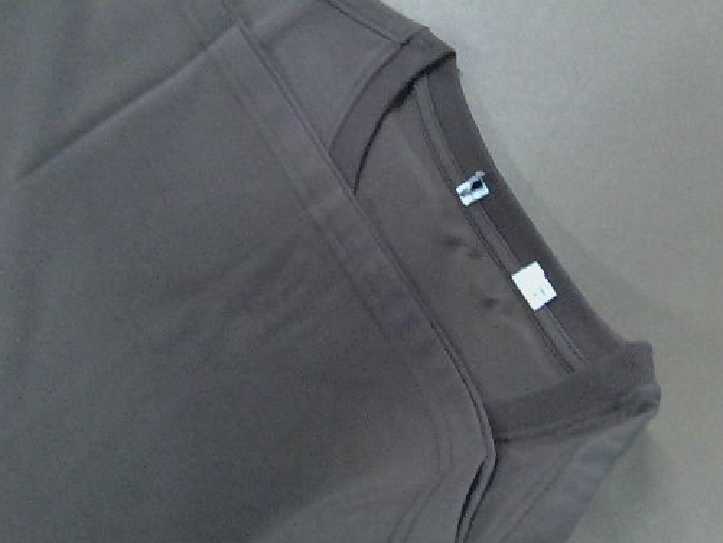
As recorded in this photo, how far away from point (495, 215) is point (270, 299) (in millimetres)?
114

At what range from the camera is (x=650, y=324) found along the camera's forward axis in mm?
286

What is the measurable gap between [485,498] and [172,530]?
0.16 m

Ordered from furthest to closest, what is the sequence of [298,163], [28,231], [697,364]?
[28,231] > [298,163] > [697,364]

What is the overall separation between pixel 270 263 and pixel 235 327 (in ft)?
0.12

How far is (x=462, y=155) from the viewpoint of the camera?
0.31 metres

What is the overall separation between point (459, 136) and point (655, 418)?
15.5cm

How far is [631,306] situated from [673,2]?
0.466 feet

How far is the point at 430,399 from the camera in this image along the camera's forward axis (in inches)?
11.70

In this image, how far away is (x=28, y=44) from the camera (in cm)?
37.6

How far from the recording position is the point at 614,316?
28.9cm

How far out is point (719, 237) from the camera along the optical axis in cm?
28.6

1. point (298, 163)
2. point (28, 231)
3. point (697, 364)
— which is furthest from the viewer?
point (28, 231)

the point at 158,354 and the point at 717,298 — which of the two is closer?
the point at 717,298

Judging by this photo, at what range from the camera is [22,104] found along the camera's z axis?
14.60 inches

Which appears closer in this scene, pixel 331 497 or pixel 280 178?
pixel 331 497

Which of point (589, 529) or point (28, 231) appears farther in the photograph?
point (28, 231)

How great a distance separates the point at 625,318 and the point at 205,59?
24.0cm

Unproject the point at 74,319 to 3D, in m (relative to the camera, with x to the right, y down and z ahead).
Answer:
(-0.147, 0.025, 0.349)

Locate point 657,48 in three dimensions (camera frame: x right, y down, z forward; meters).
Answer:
(0.135, -0.102, 0.302)

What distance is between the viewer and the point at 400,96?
0.32 m

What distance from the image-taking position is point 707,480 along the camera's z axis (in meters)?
0.27

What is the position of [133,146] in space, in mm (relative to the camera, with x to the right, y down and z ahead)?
(-116, -64, 350)
